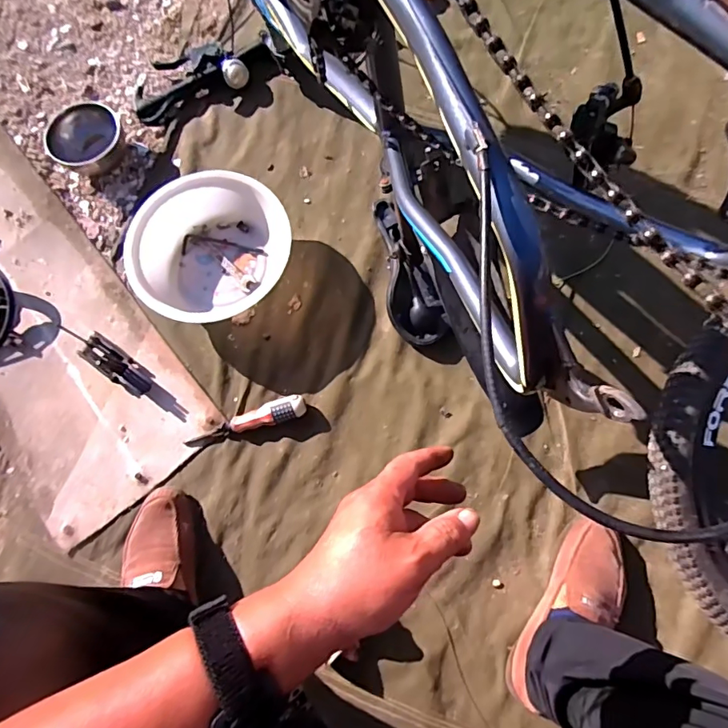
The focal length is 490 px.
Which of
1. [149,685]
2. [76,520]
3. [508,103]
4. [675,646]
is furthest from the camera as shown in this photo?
[508,103]

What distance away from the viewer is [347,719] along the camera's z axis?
25.41 inches

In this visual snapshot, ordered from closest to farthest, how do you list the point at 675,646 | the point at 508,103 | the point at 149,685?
the point at 149,685 < the point at 675,646 < the point at 508,103

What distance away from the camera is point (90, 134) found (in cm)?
82.2

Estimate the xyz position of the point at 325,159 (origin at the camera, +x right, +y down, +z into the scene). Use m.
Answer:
(-0.067, -0.354, 0.843)

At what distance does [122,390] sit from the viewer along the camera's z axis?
29.83 inches

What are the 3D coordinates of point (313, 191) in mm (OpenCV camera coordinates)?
(-87, -296, 834)

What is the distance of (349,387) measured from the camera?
75.9cm

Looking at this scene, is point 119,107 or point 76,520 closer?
point 76,520

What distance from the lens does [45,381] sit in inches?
31.39

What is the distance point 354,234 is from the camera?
0.813 meters

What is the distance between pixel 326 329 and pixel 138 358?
0.997 feet

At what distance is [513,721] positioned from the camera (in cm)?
64.6

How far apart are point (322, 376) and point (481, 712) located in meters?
0.513

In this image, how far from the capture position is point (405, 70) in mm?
859

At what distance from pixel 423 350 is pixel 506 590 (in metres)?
0.366

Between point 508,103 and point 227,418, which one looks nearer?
point 227,418

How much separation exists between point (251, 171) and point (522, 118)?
1.553 ft

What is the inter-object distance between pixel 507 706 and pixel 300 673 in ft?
1.742

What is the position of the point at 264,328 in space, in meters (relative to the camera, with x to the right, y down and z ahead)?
(-0.161, -0.058, 0.788)

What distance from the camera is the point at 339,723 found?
644 mm

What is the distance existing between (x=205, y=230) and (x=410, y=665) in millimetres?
728
